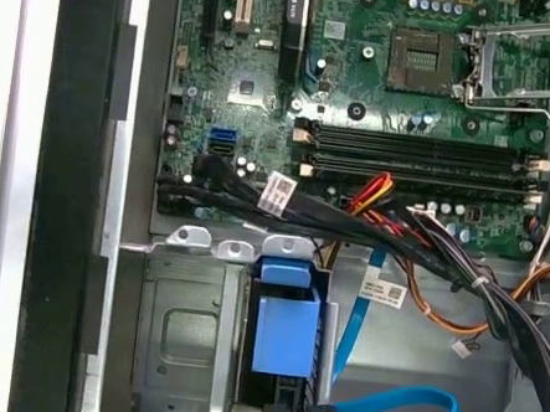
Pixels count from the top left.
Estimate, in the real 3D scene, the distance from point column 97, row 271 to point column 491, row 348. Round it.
approx. 27 cm

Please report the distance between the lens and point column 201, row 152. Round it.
approx. 31 cm

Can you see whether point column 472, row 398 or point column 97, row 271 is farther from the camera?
point column 472, row 398

